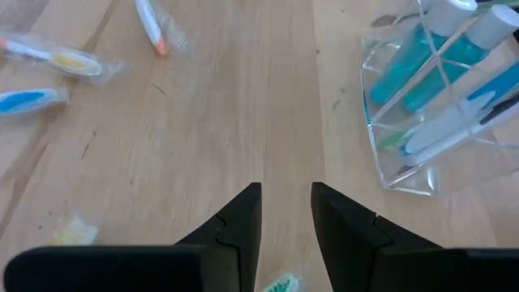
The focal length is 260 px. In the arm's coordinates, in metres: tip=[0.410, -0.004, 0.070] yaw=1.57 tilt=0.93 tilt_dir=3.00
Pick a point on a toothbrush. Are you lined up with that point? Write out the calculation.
Toothbrush: at (26, 101)
Where the gripper would land, going straight down: (256, 232)
Offset right in the picture ≈ -0.146 m
Offset up in the picture ≈ 0.063 m
Picture right, in the arm's axes = (cos(yaw), sin(yaw)) = (cos(1.57), sin(1.57)) = (0.001, 1.000)
Picture up, in the arm's axes = (-sin(yaw), cos(yaw)) = (-1.000, 0.001)
Move = offset right × picture right + offset up × picture up = -0.146 × (0.001, 1.000) + 0.063 × (-1.000, 0.001) = (-0.063, -0.146) m
New position = tip + move = (0.410, -0.004) + (-0.063, -0.146) = (0.347, -0.150) m
Distance to move = √((-0.063)² + (-0.146)²) = 0.159 m
Lined up (within 0.02 m)? 0.159 ≥ 0.02, so no
